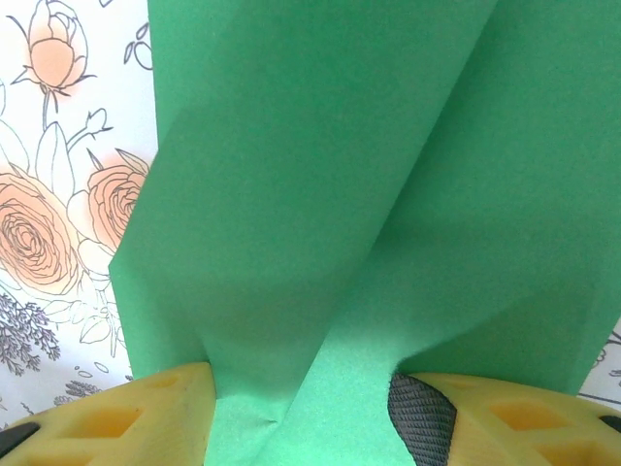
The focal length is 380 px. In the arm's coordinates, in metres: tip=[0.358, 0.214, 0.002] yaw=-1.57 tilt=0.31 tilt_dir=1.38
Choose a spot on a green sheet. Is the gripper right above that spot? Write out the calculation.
Green sheet: at (380, 191)
Where the gripper would land: (318, 377)
Gap right in the image ≈ 0.013 m
Gap up in the image ≈ 0.049 m
Image right, in the arm's axes = (cos(yaw), sin(yaw)) = (cos(-1.57), sin(-1.57)) = (0.001, -1.000)
Image up, in the arm's axes = (-sin(yaw), cos(yaw)) = (1.000, 0.001)
Move = gap right * image right + gap up * image up = 0.013 * (0.001, -1.000) + 0.049 * (1.000, 0.001) = (0.049, -0.013) m
Goal = tip + move = (0.358, 0.214) + (0.049, -0.013) = (0.407, 0.201) m
Distance to move = sqrt(0.049^2 + (-0.013)^2) = 0.051 m
Lined up (within 0.02 m)? 0.051 >= 0.02, so no
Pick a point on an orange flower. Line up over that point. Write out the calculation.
Orange flower: at (37, 233)
Where the gripper would land: (318, 377)
Gap right in the image ≈ -0.084 m
Gap up in the image ≈ 0.029 m
Image right, in the arm's axes = (cos(yaw), sin(yaw)) = (cos(-1.57), sin(-1.57)) = (0.001, -1.000)
Image up, in the arm's axes = (-sin(yaw), cos(yaw)) = (1.000, 0.001)
Move = gap right * image right + gap up * image up = -0.084 * (0.001, -1.000) + 0.029 * (1.000, 0.001) = (0.029, 0.084) m
Goal = tip + move = (0.358, 0.214) + (0.029, 0.084) = (0.387, 0.298) m
Distance to move = sqrt(0.029^2 + 0.084^2) = 0.089 m
Lined up to begin with (within 0.02 m)? 0.089 >= 0.02, so no
